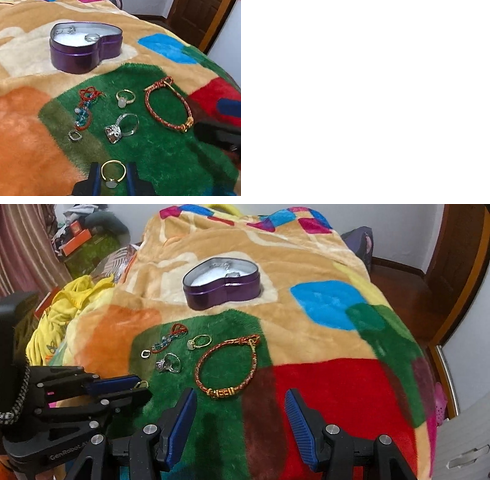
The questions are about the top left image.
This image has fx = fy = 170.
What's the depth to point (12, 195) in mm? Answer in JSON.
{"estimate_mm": 68}
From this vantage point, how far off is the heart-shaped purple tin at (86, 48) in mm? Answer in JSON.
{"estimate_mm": 176}
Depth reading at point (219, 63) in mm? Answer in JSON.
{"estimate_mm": 1087}
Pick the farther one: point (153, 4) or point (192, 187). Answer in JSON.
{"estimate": "point (153, 4)"}
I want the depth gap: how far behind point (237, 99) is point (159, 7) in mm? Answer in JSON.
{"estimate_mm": 1780}
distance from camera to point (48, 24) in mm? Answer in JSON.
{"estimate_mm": 263}
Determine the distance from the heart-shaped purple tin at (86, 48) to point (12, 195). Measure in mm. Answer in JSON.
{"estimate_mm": 153}
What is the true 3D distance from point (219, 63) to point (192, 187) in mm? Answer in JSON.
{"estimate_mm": 1231}
